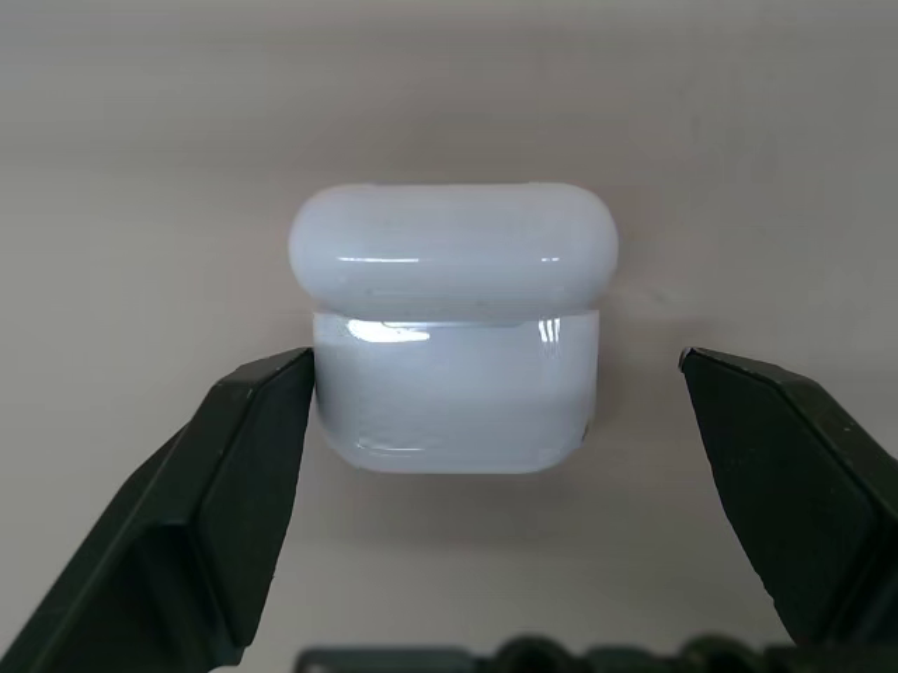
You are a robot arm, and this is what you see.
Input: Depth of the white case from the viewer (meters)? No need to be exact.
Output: Approx. 0.09 m.
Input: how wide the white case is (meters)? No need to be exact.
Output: Approx. 0.05 m.
